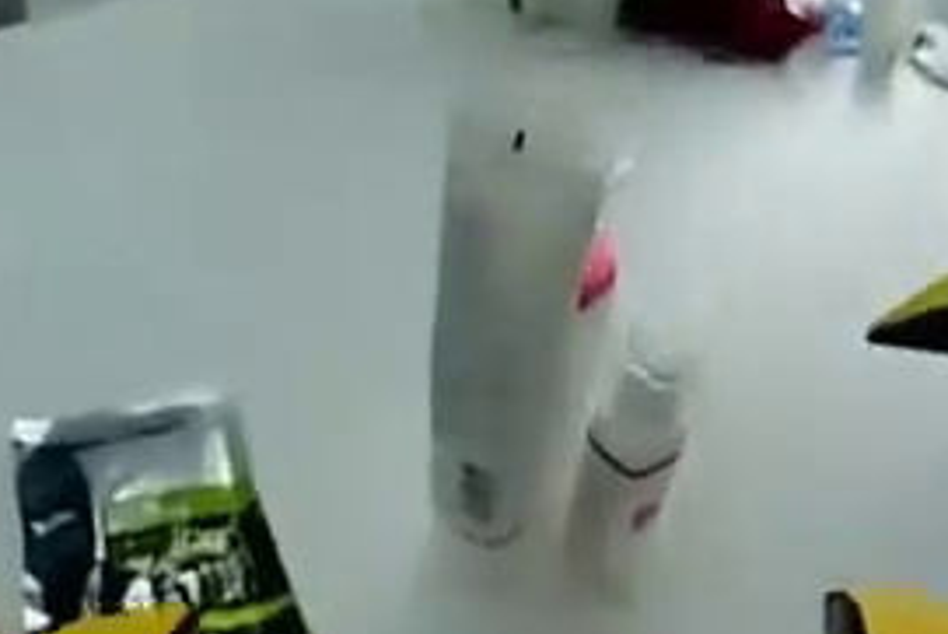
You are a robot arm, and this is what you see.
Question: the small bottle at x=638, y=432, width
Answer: Approx. 1.2 inches

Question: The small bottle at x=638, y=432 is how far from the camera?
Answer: Approx. 9.3 inches

